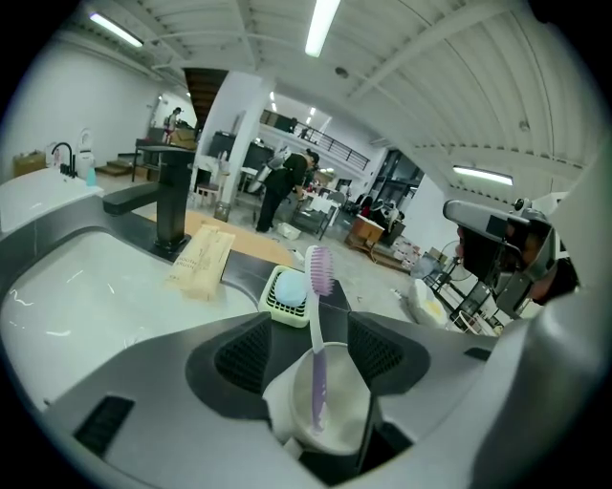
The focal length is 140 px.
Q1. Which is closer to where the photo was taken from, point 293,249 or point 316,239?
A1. point 293,249

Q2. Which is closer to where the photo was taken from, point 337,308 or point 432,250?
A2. point 337,308

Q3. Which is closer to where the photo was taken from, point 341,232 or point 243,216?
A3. point 243,216

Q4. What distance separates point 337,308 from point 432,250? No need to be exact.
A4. 4.7 meters

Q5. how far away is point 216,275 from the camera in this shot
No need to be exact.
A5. 0.2 meters

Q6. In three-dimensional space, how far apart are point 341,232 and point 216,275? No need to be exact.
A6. 3.7 meters

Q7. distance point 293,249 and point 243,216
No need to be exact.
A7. 1.2 meters

